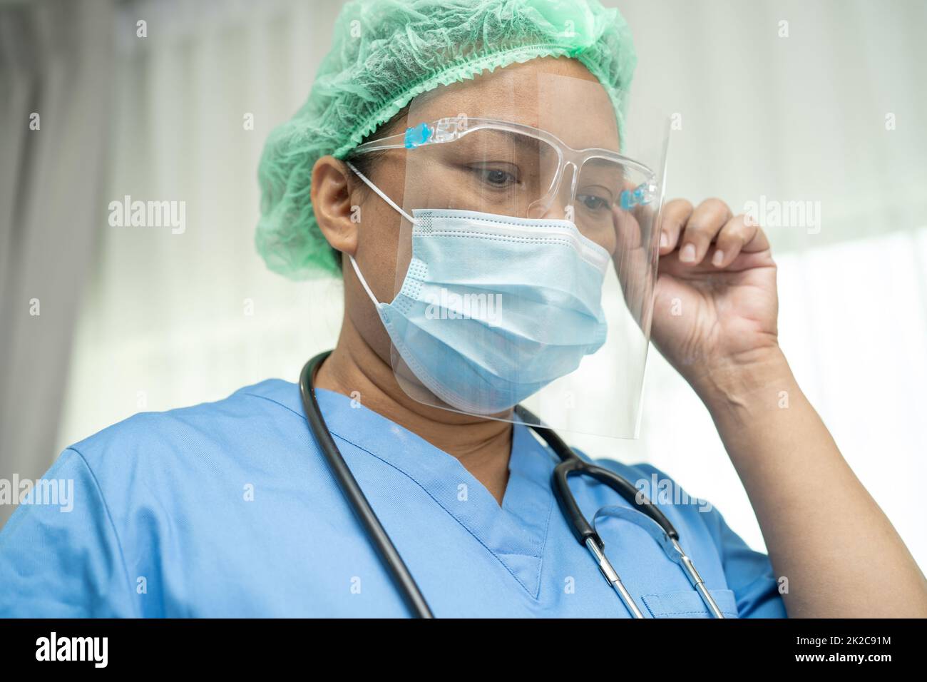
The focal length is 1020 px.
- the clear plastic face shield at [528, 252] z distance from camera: 64.8 centimetres
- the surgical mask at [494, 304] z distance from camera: 65.4 centimetres
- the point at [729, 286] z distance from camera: 80.0 centimetres
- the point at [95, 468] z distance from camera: 60.1 centimetres
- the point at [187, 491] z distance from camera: 59.9 centimetres
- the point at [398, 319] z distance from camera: 66.7 centimetres
